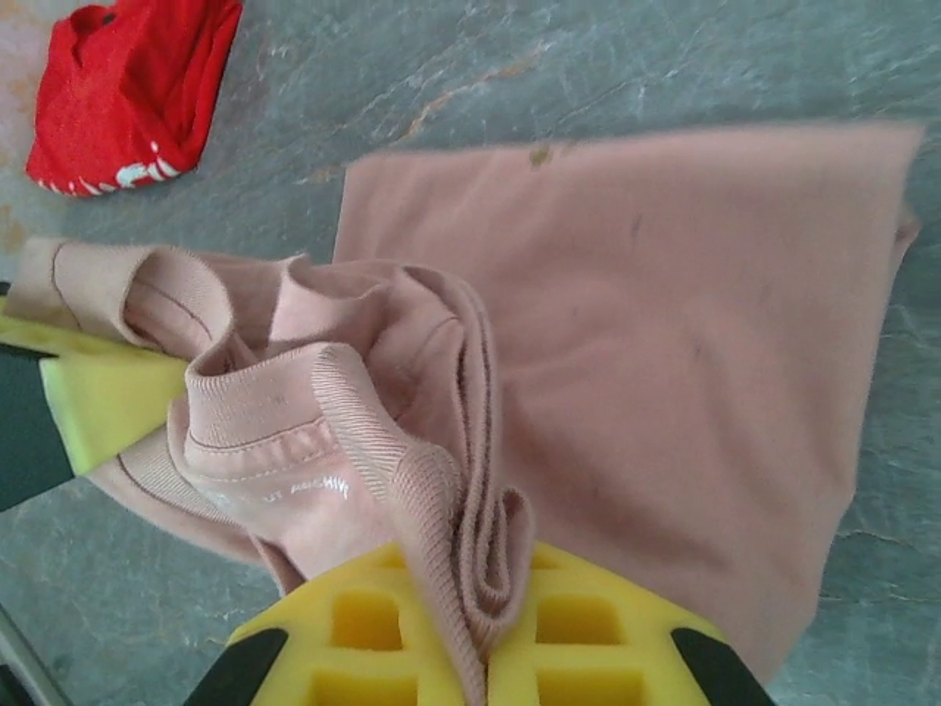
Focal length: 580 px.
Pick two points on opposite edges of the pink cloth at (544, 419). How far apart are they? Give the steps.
Real size: about 22.9 cm
Edge pixels: (129, 450), (866, 396)
Size in pixels = sqrt((866 - 129)^2 + (450 - 396)^2) = 739 px
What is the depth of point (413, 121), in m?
0.319
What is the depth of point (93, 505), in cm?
43.3
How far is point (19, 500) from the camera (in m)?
0.162
